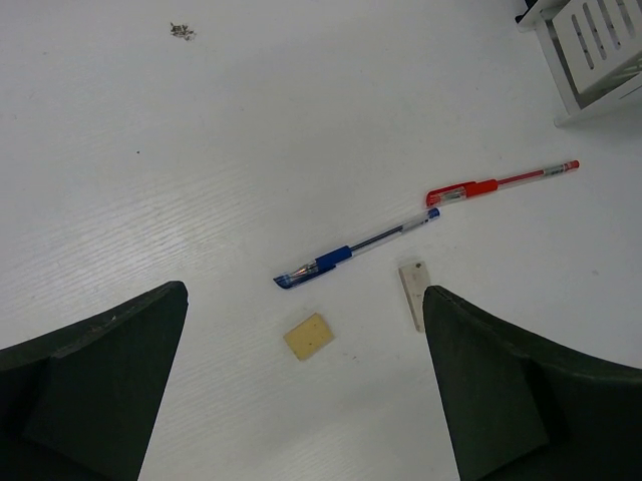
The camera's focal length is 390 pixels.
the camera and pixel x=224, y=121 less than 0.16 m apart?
no
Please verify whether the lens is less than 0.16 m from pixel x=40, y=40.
no
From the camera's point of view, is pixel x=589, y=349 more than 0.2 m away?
yes
